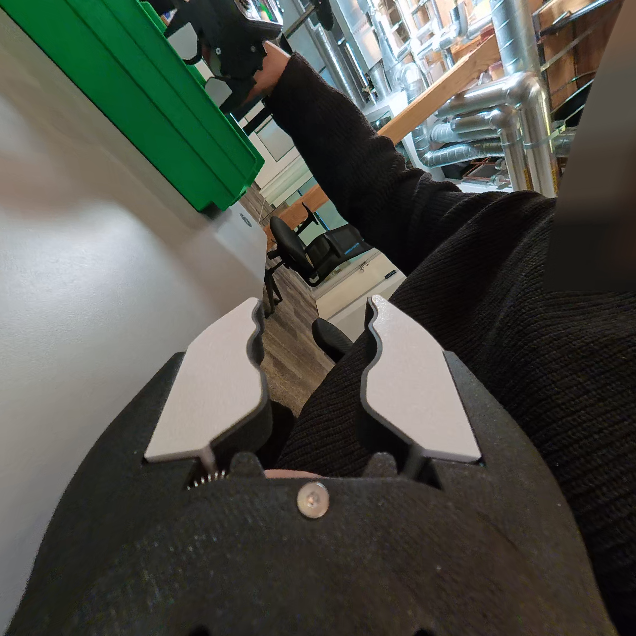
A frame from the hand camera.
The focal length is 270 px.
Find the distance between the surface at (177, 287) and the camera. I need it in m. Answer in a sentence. The distance between the camera and the surface at (177, 287) comes out to 0.212 m.
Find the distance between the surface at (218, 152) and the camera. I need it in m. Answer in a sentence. The distance between the camera and the surface at (218, 152) comes out to 0.311 m.
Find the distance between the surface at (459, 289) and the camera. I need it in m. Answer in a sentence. The distance between the camera and the surface at (459, 289) comes out to 0.303 m.
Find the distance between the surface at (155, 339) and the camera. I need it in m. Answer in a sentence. The distance between the camera and the surface at (155, 339) comes out to 0.161 m.
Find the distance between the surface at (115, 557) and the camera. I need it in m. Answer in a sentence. The distance between the camera and the surface at (115, 557) comes out to 0.043 m.
